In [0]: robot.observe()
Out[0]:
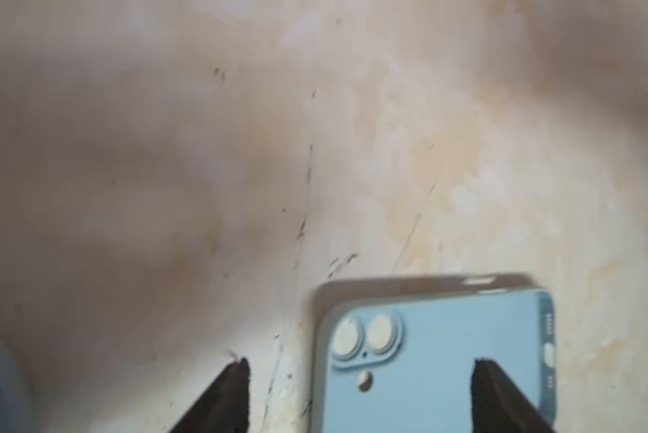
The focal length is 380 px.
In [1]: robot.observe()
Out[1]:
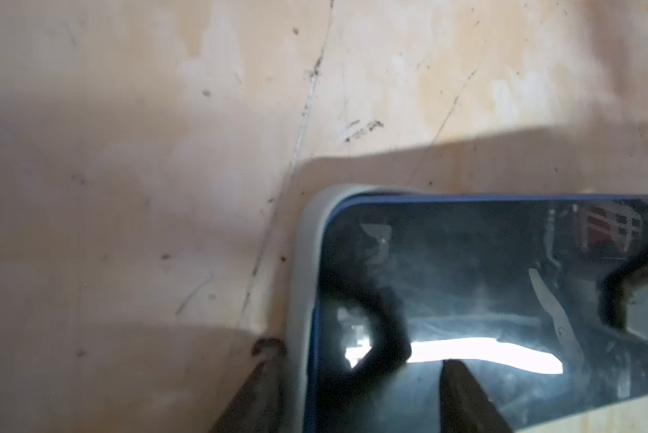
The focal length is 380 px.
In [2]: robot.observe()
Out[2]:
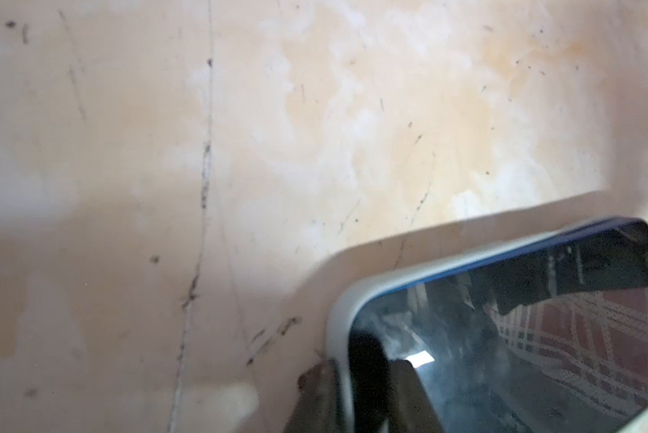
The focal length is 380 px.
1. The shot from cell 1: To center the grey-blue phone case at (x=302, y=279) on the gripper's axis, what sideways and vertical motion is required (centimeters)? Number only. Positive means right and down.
-1, -2
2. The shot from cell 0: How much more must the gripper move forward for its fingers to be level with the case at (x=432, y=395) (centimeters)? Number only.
5
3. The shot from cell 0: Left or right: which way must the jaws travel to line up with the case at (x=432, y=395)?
right
